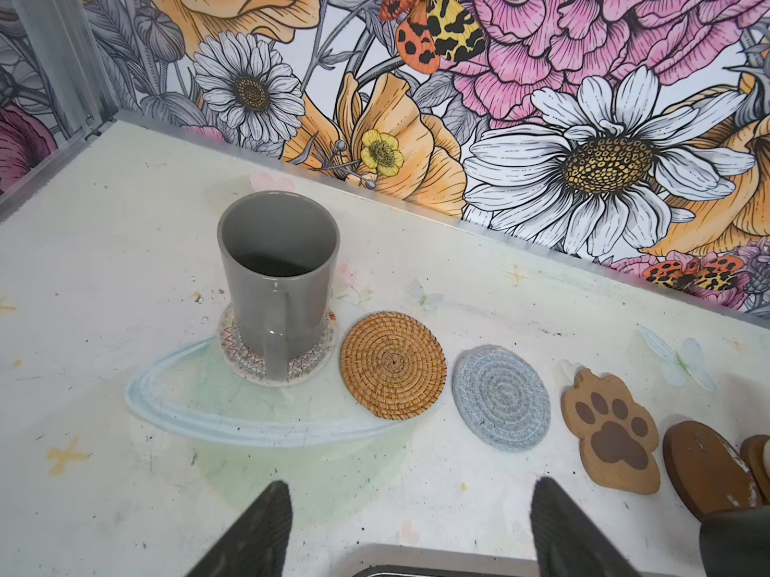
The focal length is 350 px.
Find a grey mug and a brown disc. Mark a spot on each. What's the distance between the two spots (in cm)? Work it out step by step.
Grey mug: at (278, 233), depth ≈ 28.1 cm
Brown disc: at (713, 480), depth ≈ 37.7 cm
Gap in the image plane ≈ 48.8 cm
Depth gap = 37.7 − 28.1 = 9.6 cm
Straight-line distance = √(gap in the image plane² + depth gap²) = √(48.8² + 9.6²) = 49.7 cm
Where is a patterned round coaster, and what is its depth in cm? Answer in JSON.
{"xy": [501, 394], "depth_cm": 36.6}
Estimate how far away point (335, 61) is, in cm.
39.5
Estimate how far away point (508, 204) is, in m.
0.511
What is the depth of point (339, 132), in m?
0.457
